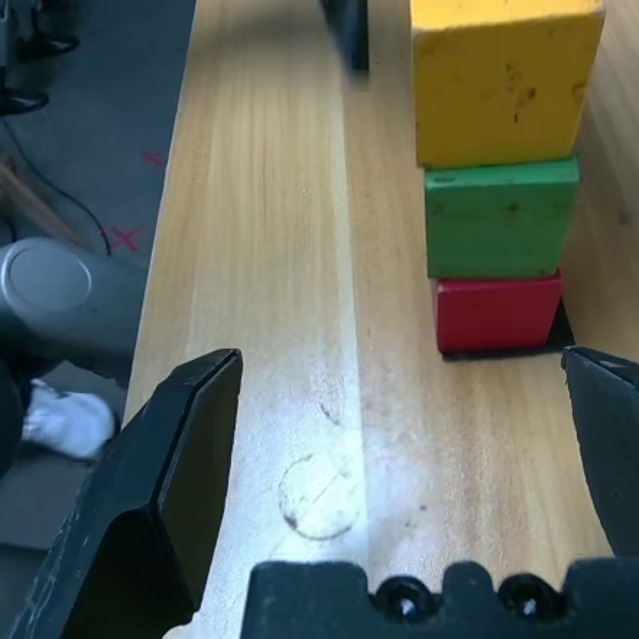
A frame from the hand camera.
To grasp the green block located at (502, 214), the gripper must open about 0.039 m.
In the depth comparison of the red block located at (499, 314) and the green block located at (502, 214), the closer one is the green block.
